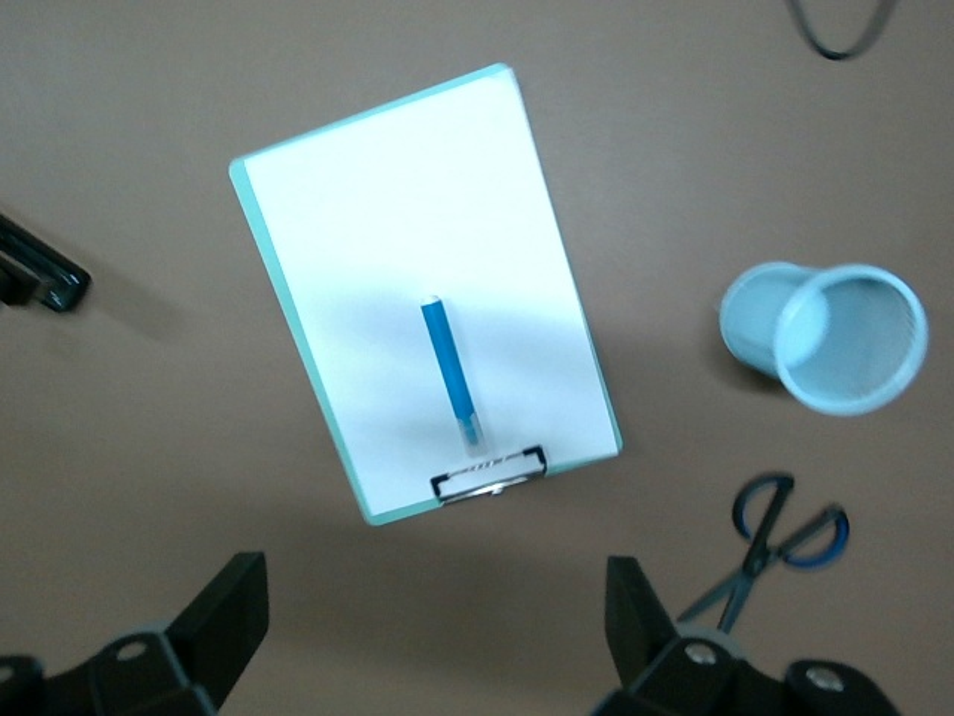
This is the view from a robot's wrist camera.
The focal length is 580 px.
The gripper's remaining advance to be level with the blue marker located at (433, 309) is 0.283 metres.
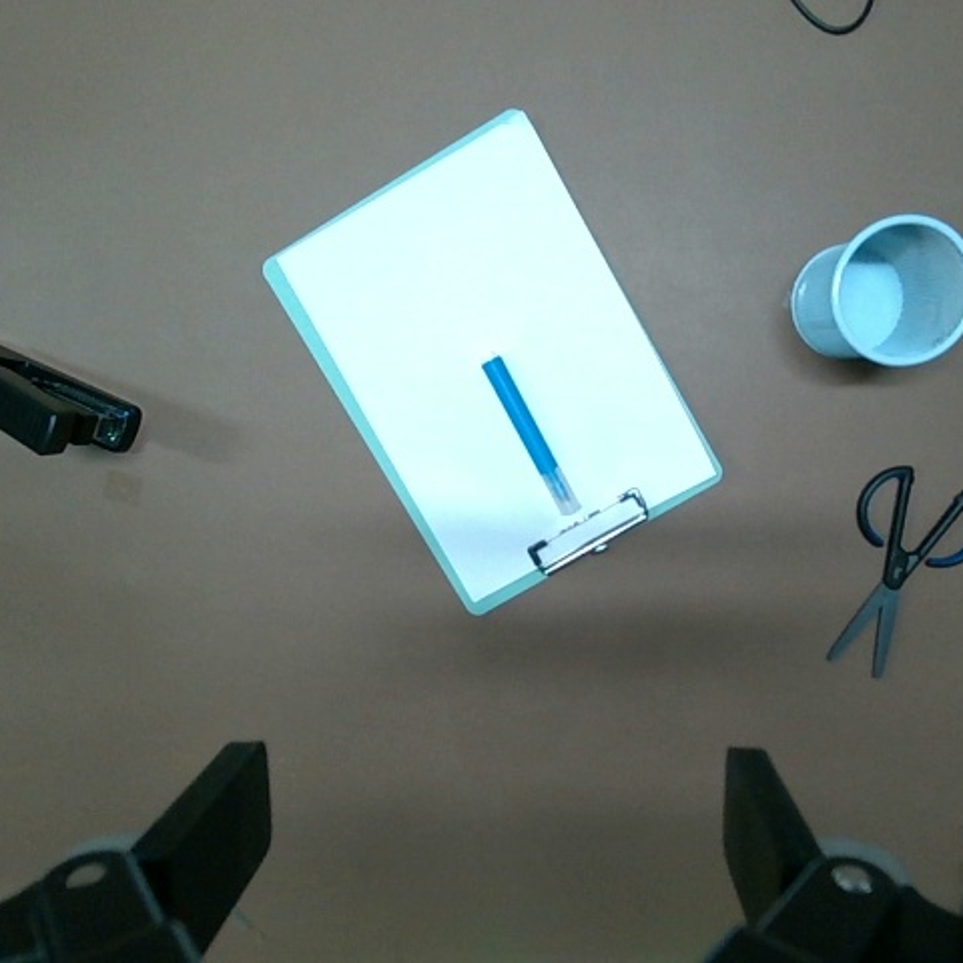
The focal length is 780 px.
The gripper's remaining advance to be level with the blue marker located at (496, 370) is 0.417 metres.
